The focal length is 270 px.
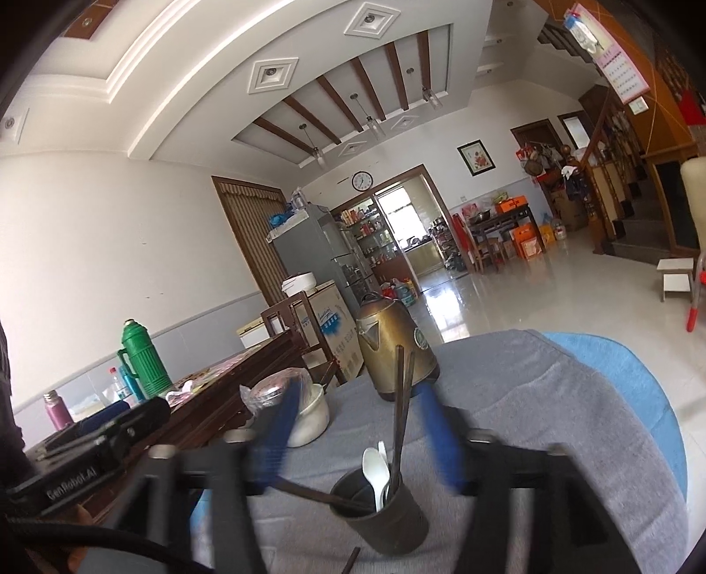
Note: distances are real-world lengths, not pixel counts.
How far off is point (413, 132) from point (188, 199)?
3.699 m

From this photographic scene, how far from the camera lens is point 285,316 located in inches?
69.25

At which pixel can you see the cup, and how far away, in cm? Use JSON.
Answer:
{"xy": [388, 517], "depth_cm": 19.6}

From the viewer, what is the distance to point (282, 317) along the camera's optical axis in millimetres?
1766

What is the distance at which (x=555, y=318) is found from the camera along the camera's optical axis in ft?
5.207

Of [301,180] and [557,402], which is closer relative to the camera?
[557,402]

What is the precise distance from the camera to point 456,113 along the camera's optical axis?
11.527 ft

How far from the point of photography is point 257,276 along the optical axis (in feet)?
8.705

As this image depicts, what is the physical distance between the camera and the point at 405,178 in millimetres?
4151

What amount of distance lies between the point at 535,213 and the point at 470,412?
4698 millimetres

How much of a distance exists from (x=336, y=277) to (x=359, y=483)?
2.826 m

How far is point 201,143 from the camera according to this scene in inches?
75.74

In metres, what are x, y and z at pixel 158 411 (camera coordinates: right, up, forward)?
(-0.119, -0.060, 0.122)

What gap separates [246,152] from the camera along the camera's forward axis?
2.564m

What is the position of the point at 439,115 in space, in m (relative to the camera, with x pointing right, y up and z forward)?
(1.390, 3.326, 3.553)

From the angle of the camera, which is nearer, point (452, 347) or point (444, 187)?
point (452, 347)

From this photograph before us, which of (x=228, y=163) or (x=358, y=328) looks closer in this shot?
(x=358, y=328)

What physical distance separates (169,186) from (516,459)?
274.8 centimetres
